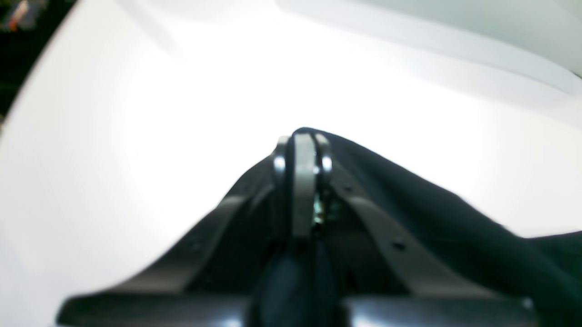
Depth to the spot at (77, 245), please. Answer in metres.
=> 0.253 m
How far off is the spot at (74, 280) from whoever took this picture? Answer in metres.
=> 0.241 m
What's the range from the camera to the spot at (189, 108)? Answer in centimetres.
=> 32.0 cm
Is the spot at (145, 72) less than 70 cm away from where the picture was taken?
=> yep
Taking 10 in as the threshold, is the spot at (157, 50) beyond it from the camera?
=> yep
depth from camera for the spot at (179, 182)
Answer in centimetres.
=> 28.4 cm
